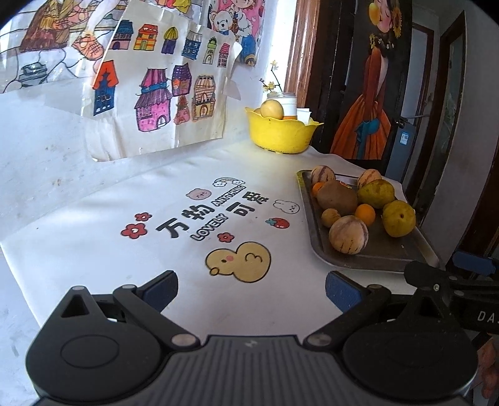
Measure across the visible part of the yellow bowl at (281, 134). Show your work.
Physical size ~ 16.5 cm
Edges: (249, 127), (311, 138)
Size in the image = sqrt((311 - 249)**2 + (138 - 127)**2) = 63 px
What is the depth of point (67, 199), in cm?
25.4
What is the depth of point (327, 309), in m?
0.185
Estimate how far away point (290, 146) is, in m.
0.568
